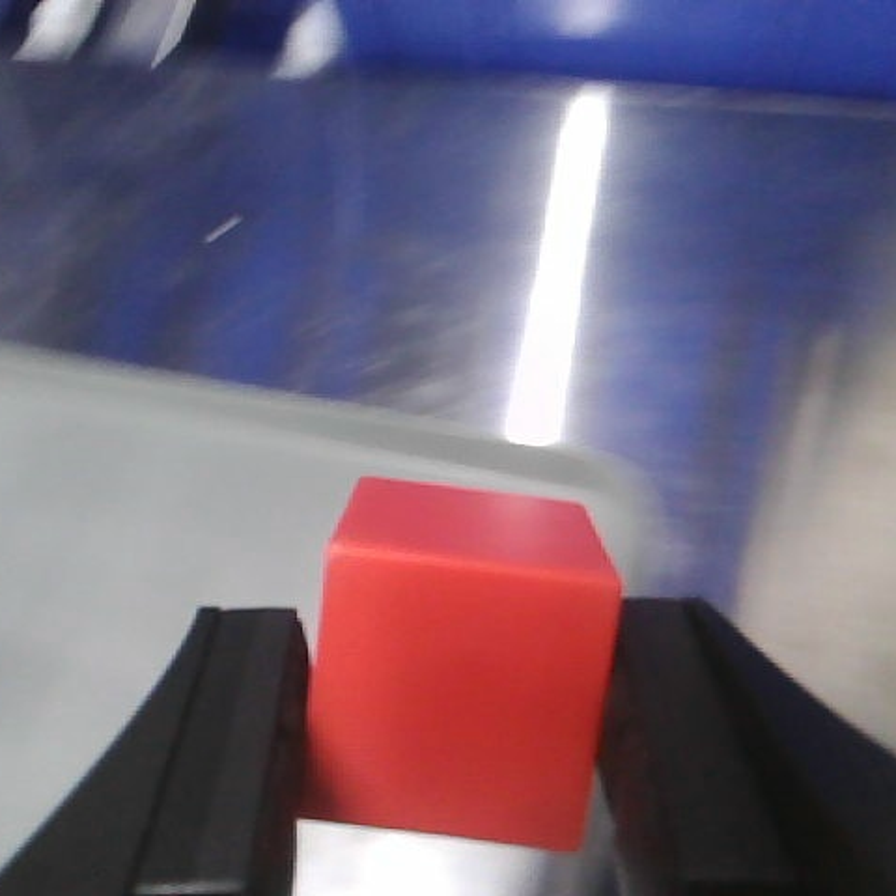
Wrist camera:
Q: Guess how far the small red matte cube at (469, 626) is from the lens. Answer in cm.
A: 9.7 cm
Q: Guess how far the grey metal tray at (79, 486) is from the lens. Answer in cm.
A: 36.1 cm
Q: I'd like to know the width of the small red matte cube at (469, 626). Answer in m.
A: 0.031 m
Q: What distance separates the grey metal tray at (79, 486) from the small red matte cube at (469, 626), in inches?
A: 11.9 in
